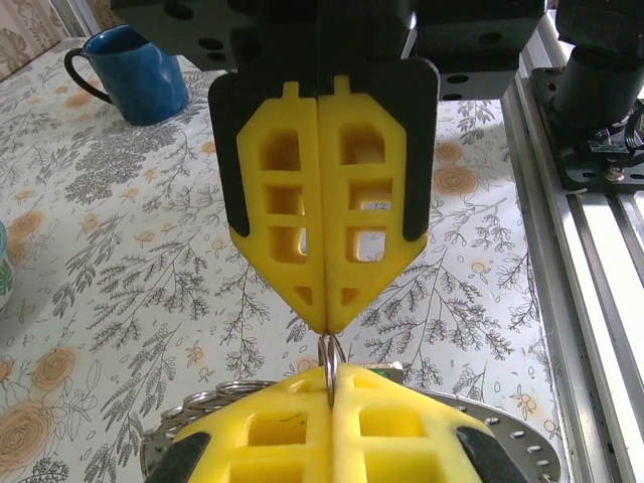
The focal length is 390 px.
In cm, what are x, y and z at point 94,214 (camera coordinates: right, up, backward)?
(-21.5, 2.5, -36.2)

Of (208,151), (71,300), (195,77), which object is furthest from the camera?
(195,77)

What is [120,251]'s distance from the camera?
32.7cm

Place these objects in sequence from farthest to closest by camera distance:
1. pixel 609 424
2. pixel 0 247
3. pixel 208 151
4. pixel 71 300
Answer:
pixel 208 151
pixel 71 300
pixel 0 247
pixel 609 424

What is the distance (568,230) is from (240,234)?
0.283 metres

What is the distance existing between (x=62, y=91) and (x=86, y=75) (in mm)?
46

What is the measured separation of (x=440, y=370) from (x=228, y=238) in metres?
0.191

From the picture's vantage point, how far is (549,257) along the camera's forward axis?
28.3 cm

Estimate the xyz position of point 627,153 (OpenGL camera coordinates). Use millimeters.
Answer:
(253, 74, -325)

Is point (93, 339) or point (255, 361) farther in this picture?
point (93, 339)

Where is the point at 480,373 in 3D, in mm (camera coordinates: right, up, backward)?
(92, -78, -230)

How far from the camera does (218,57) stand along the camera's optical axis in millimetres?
111

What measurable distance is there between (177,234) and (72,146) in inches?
8.85

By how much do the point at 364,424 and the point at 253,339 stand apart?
0.198 m

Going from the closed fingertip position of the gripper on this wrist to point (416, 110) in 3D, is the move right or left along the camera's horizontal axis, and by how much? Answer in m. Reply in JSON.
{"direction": "right", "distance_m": 0.017}

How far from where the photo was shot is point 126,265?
0.316 metres

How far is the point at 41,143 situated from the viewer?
1.504ft

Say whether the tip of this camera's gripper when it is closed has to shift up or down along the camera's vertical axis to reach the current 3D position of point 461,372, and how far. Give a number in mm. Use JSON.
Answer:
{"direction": "down", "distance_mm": 43}

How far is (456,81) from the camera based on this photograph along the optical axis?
0.399 ft

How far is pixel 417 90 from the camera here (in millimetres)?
81

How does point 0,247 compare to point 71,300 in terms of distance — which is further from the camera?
point 71,300

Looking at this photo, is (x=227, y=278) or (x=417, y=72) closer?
(x=417, y=72)

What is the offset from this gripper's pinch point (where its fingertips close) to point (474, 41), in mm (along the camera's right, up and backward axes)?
(39, 89, -12)

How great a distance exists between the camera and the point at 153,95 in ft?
1.421

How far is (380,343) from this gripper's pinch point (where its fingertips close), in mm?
162

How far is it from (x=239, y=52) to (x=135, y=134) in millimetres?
416

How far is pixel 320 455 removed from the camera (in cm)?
5.9
